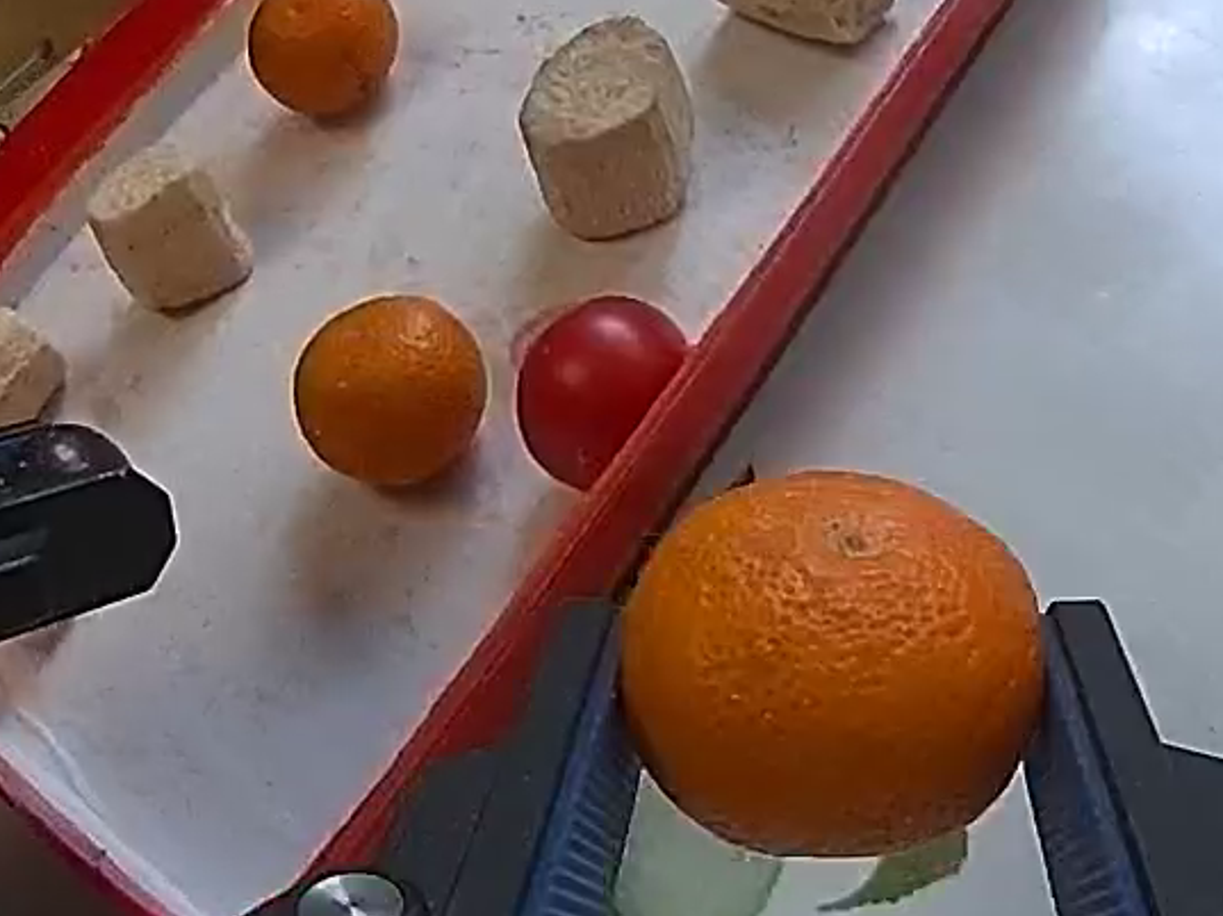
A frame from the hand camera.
### How much jaw opening does the orange at pixel (x=830, y=648) require? Answer in a sentence.
Edge to edge, the orange at pixel (x=830, y=648) spans 1.3 inches.

### What's nearer the camera in this picture, the orange at pixel (x=830, y=648) or the red tomato at pixel (x=602, y=361)? Answer in a sentence.
In this photo, of the orange at pixel (x=830, y=648) and the red tomato at pixel (x=602, y=361), the one closer to the camera is the orange.

